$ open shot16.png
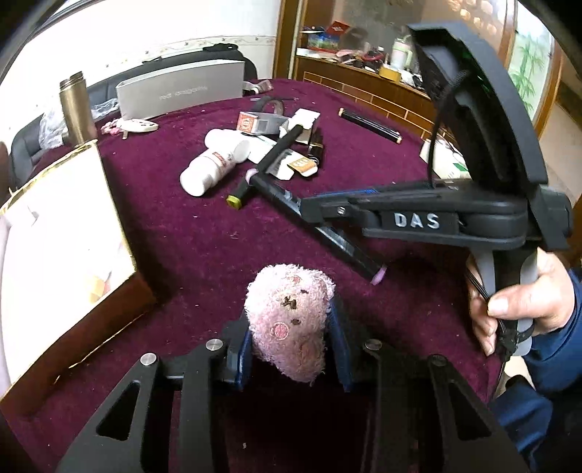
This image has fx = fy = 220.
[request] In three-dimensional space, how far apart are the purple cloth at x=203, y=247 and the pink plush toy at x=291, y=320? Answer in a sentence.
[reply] From the purple cloth at x=203, y=247 to the pink plush toy at x=291, y=320 it is 11.2 centimetres.
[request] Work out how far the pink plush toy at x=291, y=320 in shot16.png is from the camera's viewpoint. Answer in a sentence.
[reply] The pink plush toy at x=291, y=320 in shot16.png appears at a camera distance of 9.2 centimetres.
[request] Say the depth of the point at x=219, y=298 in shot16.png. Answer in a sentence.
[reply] Relative to the camera, the point at x=219, y=298 in shot16.png sits at a depth of 14.6 centimetres.
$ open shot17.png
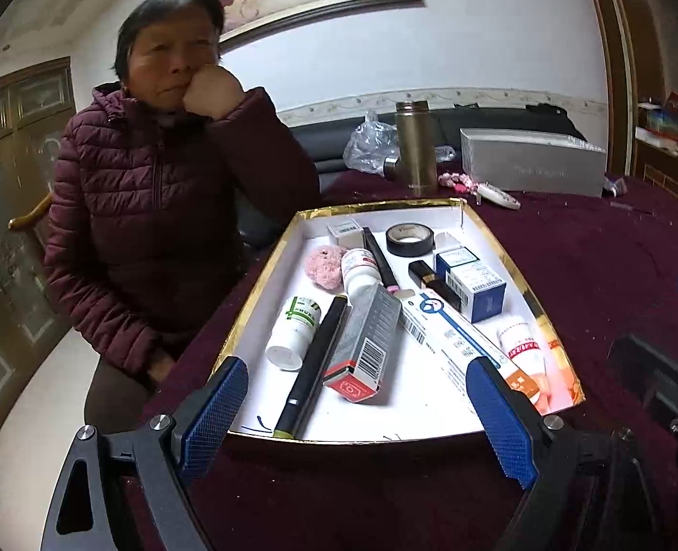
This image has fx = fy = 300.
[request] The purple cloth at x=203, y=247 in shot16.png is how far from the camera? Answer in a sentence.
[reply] The camera's distance to the purple cloth at x=203, y=247 in shot16.png comes out to 17.3 centimetres.
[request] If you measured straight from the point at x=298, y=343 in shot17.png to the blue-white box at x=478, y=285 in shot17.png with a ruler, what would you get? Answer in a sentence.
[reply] The real-world distance between the point at x=298, y=343 in shot17.png and the blue-white box at x=478, y=285 in shot17.png is approximately 14.6 centimetres.
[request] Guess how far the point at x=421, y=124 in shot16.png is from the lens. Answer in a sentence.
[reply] The estimated depth of the point at x=421, y=124 in shot16.png from the camera is 81.4 centimetres.
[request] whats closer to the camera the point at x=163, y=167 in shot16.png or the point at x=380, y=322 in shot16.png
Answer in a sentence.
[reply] Looking at the point at x=163, y=167 in shot16.png and the point at x=380, y=322 in shot16.png, the camera sits closer to the point at x=380, y=322 in shot16.png.
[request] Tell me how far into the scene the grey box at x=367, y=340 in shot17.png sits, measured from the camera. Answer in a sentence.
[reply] From the lens, the grey box at x=367, y=340 in shot17.png is about 18.9 centimetres away.
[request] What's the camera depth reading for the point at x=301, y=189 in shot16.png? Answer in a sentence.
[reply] The point at x=301, y=189 in shot16.png is at a depth of 23.7 centimetres.
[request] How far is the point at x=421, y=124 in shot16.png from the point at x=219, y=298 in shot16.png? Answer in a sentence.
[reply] The real-world distance between the point at x=421, y=124 in shot16.png and the point at x=219, y=298 in shot16.png is approximately 109.3 centimetres.
